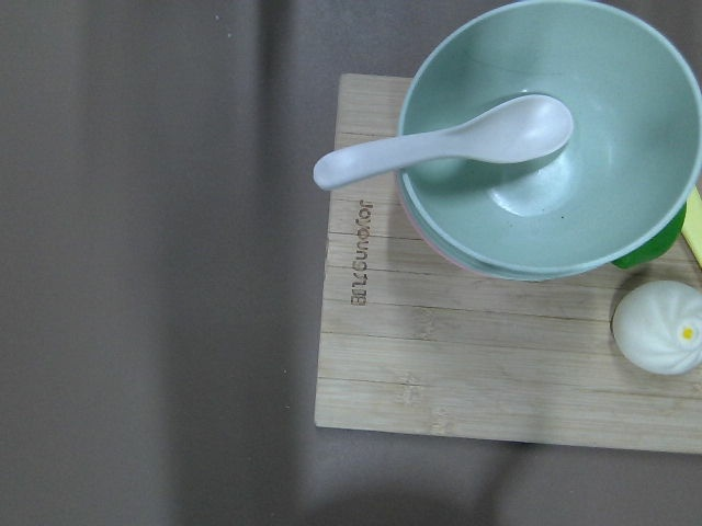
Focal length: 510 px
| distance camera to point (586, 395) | 344 mm |
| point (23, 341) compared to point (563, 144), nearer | Point (563, 144) |
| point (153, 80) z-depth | 356 mm |
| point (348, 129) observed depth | 343 mm |
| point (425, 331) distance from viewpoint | 344 mm |
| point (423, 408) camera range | 344 mm |
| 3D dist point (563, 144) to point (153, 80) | 274 mm |
